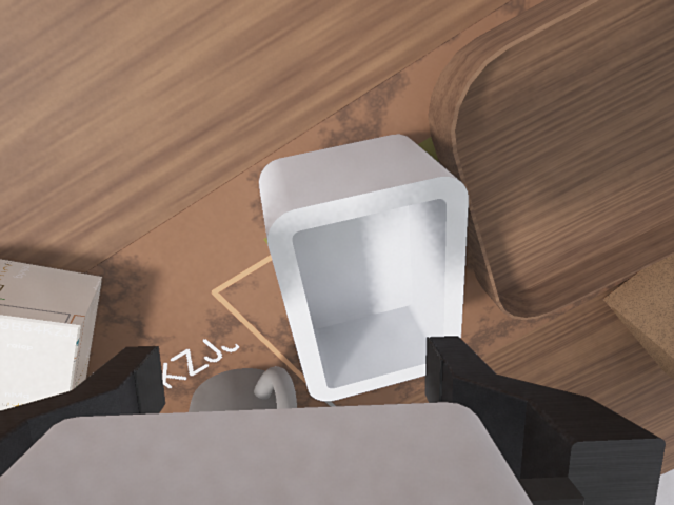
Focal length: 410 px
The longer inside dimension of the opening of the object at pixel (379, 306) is 0.09 metres.
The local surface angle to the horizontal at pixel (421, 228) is 90°.
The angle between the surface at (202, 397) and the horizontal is 84°.
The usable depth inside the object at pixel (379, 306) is 0.04 metres.
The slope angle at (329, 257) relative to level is 0°.
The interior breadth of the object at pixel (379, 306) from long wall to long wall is 0.06 metres.
